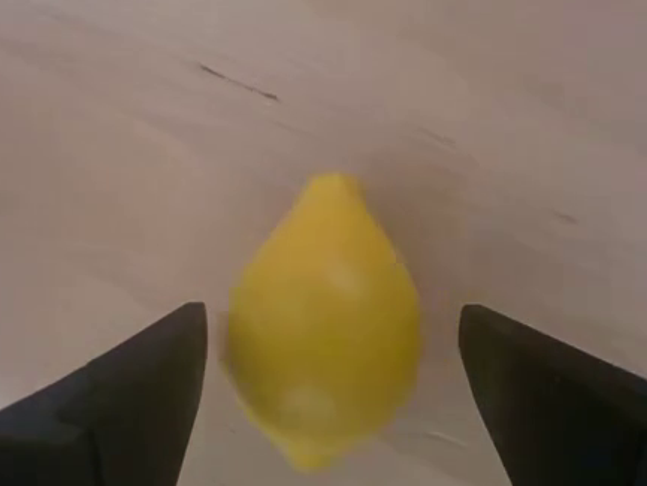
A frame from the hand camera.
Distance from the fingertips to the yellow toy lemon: 2cm.
